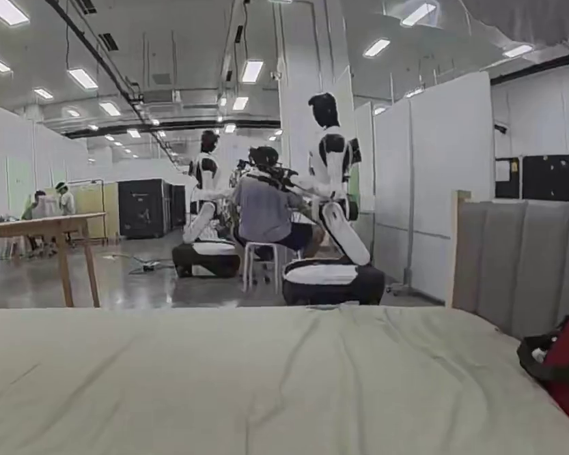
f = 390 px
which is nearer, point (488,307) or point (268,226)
Point (488,307).

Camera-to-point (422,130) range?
3.27 m.

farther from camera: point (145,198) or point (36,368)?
Point (145,198).

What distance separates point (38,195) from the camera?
5.58 m.

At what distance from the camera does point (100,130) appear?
7.47 m.

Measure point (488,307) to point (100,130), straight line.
8.11 m.

